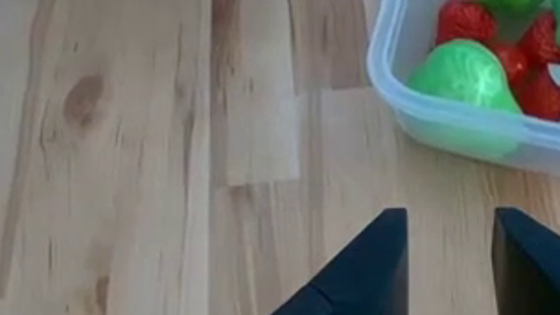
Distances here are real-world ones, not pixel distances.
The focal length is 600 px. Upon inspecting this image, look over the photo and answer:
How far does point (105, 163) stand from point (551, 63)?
223 millimetres

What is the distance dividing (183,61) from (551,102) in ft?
0.630

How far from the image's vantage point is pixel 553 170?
27.5 centimetres

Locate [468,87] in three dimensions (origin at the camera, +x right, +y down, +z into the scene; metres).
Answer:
(0.086, -0.032, 0.263)

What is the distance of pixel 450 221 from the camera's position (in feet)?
0.906

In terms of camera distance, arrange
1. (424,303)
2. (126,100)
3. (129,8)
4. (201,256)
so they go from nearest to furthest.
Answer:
(424,303) → (201,256) → (126,100) → (129,8)

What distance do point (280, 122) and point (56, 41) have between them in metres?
0.131

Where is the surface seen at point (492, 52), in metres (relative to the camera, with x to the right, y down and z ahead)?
(0.110, -0.054, 0.296)

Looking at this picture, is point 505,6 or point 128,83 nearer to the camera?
point 505,6

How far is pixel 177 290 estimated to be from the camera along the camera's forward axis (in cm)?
27.8

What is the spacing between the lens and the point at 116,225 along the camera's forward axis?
0.965 ft

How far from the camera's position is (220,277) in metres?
0.278

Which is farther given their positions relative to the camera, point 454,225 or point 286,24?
point 286,24

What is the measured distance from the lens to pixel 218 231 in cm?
28.7

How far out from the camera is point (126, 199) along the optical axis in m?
0.299

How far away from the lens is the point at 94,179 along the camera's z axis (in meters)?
0.305

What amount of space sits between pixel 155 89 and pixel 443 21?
15.4 cm

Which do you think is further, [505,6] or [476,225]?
[505,6]

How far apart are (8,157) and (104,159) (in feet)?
0.148

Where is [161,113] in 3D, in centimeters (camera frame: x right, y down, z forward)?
(-5.8, -2.3, 31.8)

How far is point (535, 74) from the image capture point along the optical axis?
0.935 ft

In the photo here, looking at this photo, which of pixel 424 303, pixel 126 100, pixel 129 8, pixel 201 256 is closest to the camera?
pixel 424 303

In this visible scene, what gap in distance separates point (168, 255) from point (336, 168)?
8.6 centimetres
